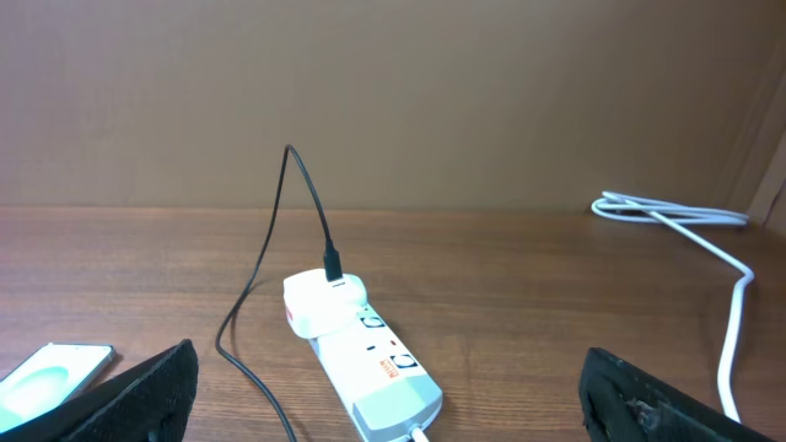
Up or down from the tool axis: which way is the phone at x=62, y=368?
down
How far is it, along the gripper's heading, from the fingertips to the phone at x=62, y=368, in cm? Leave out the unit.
17.2
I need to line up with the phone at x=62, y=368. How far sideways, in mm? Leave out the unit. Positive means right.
-272
